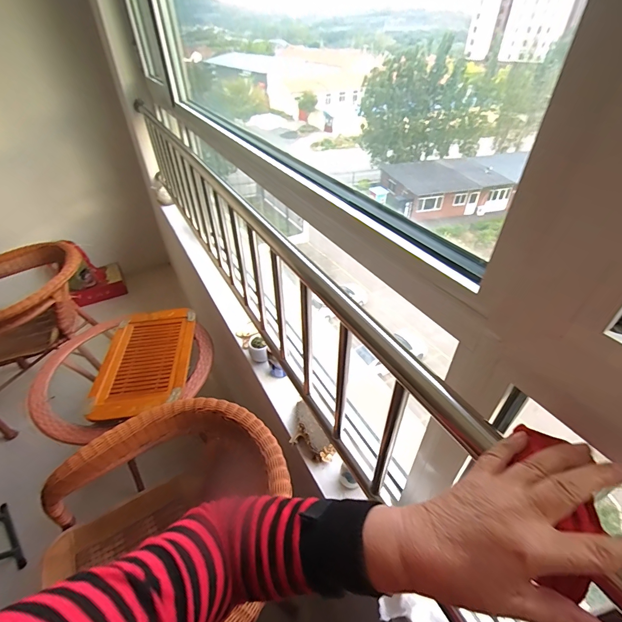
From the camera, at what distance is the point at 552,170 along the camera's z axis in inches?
10.50

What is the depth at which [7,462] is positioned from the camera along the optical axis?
1.738m

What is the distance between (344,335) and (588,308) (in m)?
0.324

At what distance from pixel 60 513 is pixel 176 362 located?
1.703 feet

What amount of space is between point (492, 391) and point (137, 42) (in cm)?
210.3

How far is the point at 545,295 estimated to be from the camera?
0.997 ft

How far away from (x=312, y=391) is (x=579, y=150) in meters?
0.667

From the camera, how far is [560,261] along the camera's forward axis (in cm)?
27.7

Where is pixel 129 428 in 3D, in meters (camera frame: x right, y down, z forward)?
(-0.507, 0.327, 0.959)

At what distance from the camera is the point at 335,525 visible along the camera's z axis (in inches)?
12.04

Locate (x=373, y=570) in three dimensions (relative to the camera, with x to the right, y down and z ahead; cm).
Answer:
(4.9, 20.3, 26.9)

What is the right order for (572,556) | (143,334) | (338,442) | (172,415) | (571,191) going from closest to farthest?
(572,556), (571,191), (338,442), (172,415), (143,334)

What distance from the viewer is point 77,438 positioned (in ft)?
3.530

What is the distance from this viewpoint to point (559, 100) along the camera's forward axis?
25.5 centimetres

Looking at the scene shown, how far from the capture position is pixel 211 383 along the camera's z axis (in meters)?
2.362

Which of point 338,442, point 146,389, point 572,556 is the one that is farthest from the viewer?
point 146,389

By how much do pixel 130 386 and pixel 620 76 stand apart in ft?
4.332

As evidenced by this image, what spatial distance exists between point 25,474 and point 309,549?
2.127 meters

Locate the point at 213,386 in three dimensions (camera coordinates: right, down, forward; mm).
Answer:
(-664, 512, 2346)

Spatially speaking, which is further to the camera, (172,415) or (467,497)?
(172,415)

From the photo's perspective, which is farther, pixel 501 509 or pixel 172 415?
pixel 172 415

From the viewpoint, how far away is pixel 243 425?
3.001 feet

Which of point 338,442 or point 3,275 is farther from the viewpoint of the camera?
point 3,275
